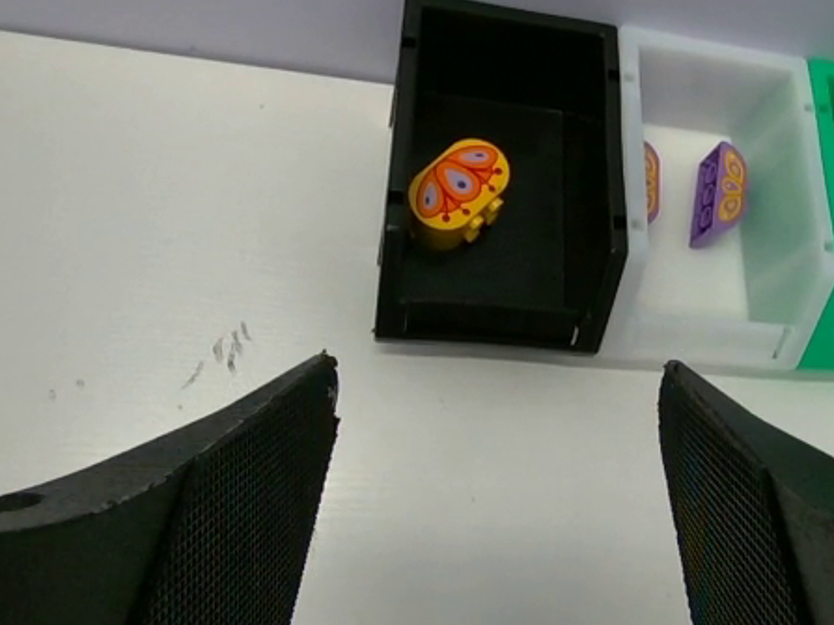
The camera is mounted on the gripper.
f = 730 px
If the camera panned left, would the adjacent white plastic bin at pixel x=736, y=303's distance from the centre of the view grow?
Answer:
Yes
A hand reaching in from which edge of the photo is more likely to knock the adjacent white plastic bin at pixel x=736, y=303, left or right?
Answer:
Right
